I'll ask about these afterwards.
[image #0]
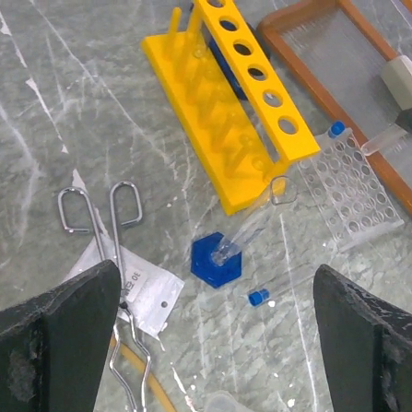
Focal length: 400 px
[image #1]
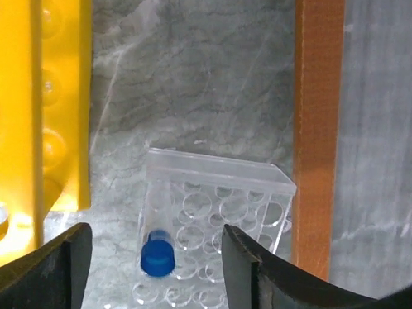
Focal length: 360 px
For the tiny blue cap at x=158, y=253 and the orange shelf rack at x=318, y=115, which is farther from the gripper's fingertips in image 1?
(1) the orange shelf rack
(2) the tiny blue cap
1
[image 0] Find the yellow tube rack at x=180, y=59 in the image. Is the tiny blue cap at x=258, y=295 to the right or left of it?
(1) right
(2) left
1
